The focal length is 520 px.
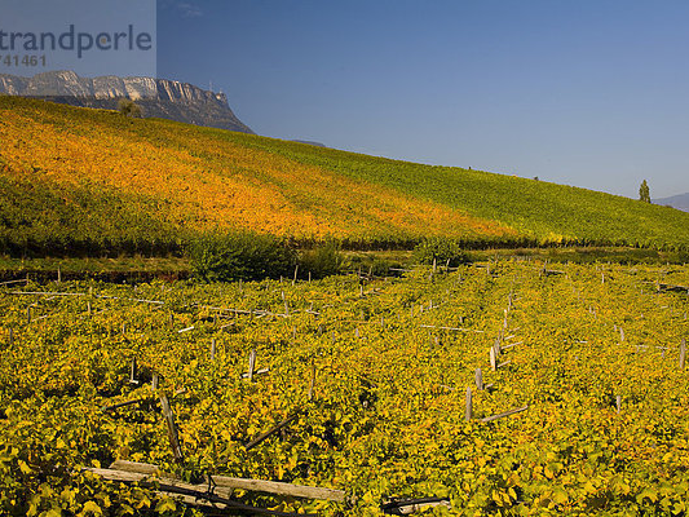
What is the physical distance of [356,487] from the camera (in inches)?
239

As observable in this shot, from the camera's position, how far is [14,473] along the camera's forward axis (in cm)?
572

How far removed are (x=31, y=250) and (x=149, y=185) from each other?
60.9ft

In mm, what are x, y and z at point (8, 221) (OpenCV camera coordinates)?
(-21092, -2313, 32908)

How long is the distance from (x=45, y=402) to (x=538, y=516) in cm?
855

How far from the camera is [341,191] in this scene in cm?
6494

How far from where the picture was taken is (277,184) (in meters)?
60.9

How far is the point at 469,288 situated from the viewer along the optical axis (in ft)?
99.5

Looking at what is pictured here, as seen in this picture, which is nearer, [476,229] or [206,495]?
[206,495]

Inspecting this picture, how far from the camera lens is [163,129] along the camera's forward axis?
71787 mm

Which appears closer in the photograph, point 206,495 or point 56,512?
point 56,512

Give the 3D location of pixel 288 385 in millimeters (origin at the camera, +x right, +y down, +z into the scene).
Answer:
(-1188, 2728, 11175)

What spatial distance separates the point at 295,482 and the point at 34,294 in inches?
762

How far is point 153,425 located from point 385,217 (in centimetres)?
5004

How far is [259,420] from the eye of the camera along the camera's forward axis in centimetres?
891

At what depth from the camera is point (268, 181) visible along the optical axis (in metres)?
60.9

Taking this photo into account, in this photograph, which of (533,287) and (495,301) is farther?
(533,287)

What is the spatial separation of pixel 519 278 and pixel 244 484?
32149mm

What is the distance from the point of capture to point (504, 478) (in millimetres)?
6405

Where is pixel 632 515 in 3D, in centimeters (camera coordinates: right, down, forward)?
(282, 251, 507)

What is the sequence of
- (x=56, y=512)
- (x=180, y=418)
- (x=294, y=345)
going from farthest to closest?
(x=294, y=345), (x=180, y=418), (x=56, y=512)

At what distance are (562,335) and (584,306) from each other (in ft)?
28.0

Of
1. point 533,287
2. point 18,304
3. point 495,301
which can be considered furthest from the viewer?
point 533,287
